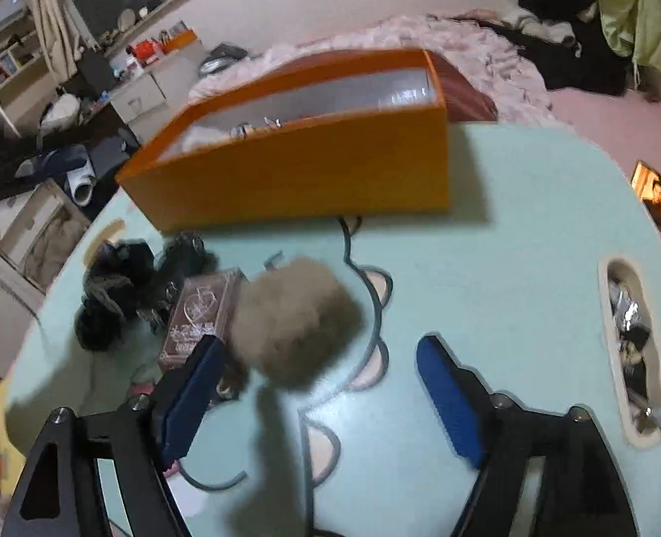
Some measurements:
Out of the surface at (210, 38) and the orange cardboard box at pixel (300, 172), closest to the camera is the orange cardboard box at pixel (300, 172).
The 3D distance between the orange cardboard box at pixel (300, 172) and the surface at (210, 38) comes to 1.548 m.
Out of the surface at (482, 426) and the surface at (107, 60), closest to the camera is the surface at (482, 426).
